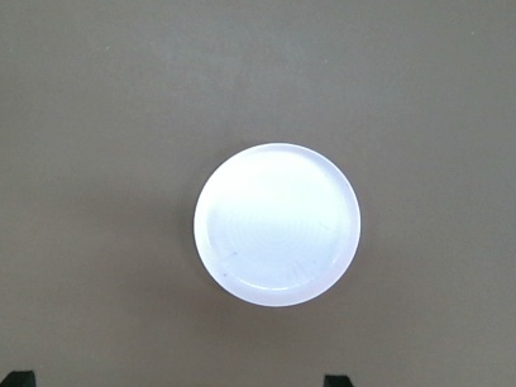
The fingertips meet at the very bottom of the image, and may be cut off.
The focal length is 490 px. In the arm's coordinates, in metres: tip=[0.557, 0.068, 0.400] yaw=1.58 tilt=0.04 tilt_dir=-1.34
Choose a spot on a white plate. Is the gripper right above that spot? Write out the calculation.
White plate: at (277, 215)
Going straight down, the gripper lands at: (218, 217)
Offset right in the image ≈ 0.067 m
Offset up in the image ≈ 0.001 m
Image right, in the arm's axes = (cos(yaw), sin(yaw)) = (cos(1.58), sin(1.58)) = (-0.009, 1.000)
Image up, in the arm's axes = (-sin(yaw), cos(yaw)) = (-1.000, -0.009)
Move = offset right × image right + offset up × image up = 0.067 × (-0.009, 1.000) + 0.001 × (-1.000, -0.009) = (-0.002, 0.067) m
Goal = tip + move = (0.557, 0.068) + (-0.002, 0.067) = (0.555, 0.135) m
Length of the move = √((-0.002)² + 0.067²) = 0.067 m
Lined up (within 0.02 m)? 0.067 ≥ 0.02, so no
